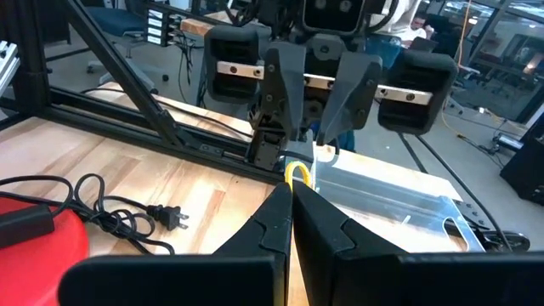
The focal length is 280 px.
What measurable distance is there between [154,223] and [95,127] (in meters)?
0.211

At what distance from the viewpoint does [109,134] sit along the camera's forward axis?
0.421 meters

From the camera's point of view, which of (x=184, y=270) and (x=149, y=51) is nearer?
(x=184, y=270)

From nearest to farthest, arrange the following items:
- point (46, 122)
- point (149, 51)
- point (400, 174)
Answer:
point (46, 122) → point (400, 174) → point (149, 51)

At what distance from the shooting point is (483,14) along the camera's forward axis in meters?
3.918

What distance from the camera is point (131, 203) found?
1.072 ft

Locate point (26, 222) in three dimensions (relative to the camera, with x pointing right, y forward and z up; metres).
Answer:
(-0.202, 0.227, -0.059)

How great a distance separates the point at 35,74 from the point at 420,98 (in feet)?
1.593

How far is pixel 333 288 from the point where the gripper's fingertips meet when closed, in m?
0.049

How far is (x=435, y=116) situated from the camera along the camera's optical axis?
0.209 metres

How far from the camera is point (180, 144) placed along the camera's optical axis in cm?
41.7

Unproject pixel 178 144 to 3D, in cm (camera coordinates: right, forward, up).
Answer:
(-13.7, 41.7, 0.9)

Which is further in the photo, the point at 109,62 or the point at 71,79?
the point at 71,79

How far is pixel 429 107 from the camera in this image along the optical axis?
20.3 centimetres

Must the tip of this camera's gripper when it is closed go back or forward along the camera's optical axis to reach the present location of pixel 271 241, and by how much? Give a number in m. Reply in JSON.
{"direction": "back", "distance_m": 0.046}

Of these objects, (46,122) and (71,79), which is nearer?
(46,122)

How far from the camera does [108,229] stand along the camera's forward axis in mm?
279

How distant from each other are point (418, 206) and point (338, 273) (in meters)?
0.421

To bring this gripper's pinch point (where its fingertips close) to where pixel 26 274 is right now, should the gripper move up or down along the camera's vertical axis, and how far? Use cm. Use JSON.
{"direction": "down", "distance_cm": 7.8}

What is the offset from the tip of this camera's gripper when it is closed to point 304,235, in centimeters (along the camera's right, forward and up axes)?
(0.0, -2.5, -0.7)

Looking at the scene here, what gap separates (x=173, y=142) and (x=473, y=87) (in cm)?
528.4

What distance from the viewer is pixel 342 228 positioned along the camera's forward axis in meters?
0.069

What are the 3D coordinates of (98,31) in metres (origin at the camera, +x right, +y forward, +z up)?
(-0.224, 0.356, 0.156)

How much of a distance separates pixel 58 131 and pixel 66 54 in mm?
2923

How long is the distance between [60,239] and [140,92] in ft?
0.697

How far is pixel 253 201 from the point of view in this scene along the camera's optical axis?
390 millimetres

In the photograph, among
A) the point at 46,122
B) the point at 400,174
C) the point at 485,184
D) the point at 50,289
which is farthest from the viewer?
the point at 485,184
